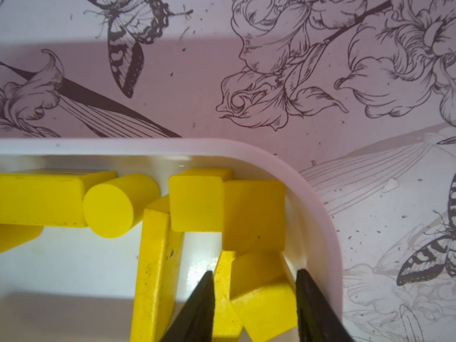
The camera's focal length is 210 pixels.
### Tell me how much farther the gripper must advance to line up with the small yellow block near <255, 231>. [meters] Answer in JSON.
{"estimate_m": 0.011}

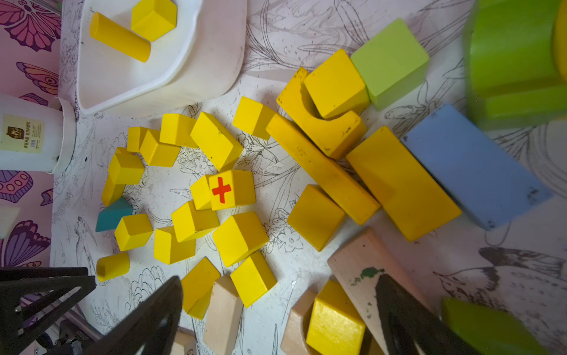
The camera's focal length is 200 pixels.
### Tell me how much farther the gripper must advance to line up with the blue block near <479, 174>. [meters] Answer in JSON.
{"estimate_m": 0.029}

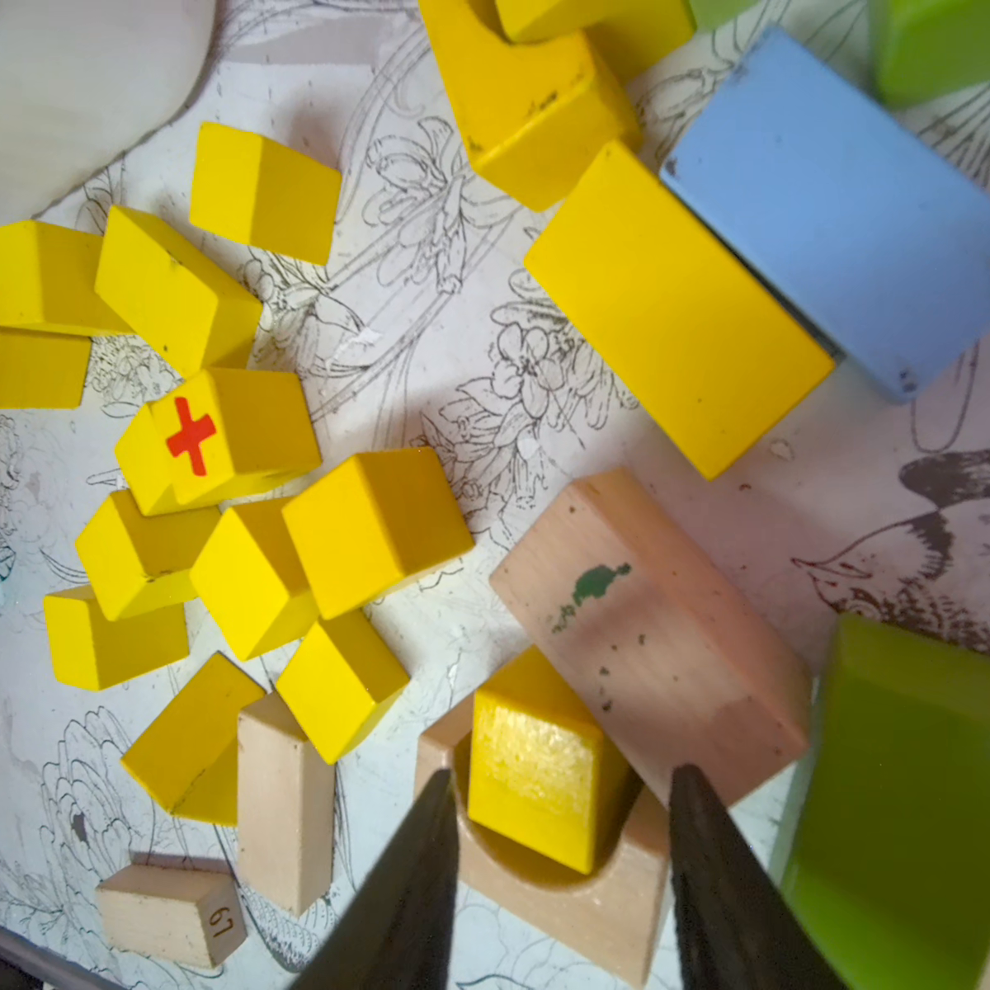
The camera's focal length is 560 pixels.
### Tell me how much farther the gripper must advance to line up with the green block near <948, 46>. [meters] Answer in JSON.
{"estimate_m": 0.043}

